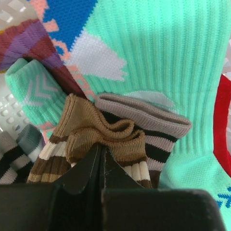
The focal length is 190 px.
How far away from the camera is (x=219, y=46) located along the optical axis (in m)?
0.09

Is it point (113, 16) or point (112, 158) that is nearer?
point (113, 16)

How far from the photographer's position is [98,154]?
0.12m

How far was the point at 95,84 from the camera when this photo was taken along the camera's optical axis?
0.359 feet

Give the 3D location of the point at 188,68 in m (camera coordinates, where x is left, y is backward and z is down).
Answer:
(-0.039, -0.099, -0.025)

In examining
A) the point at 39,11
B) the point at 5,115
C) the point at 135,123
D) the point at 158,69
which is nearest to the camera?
the point at 39,11

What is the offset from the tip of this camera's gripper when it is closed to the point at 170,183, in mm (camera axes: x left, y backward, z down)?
(-56, -5, 30)

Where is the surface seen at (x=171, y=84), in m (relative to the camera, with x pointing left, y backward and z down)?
(-0.032, -0.108, -0.018)

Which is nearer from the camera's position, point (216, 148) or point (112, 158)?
point (112, 158)

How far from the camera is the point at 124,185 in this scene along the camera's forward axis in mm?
73

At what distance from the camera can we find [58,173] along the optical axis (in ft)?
0.38

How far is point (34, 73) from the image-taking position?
116 mm

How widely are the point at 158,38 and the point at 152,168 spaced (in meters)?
0.09

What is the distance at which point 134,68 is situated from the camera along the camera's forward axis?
101 millimetres

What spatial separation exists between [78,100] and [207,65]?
75mm

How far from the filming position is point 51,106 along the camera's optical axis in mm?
126

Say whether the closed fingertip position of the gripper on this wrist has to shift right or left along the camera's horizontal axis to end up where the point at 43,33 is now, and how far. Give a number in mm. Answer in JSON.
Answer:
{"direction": "left", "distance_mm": 31}

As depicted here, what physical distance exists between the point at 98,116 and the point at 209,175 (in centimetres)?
10.1

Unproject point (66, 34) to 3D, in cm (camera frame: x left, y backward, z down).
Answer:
(2.2, -8.4, -3.6)

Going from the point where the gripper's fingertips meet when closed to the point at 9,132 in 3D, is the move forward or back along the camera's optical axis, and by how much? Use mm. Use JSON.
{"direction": "forward", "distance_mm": 51}

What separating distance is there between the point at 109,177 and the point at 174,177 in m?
0.09

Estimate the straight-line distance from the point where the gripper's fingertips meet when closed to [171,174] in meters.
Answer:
0.06

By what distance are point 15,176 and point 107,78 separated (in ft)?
0.43

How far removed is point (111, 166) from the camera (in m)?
0.10

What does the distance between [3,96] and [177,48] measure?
0.577 feet

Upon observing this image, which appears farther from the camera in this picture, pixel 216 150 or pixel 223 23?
pixel 216 150

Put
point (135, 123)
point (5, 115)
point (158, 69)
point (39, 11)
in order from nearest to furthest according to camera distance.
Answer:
point (39, 11), point (158, 69), point (135, 123), point (5, 115)
